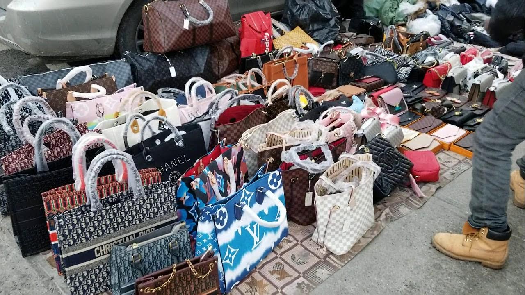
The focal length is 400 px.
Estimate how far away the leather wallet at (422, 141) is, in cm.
332.0
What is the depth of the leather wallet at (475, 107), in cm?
395.1
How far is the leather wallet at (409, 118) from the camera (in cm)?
389.6
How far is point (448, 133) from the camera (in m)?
3.553
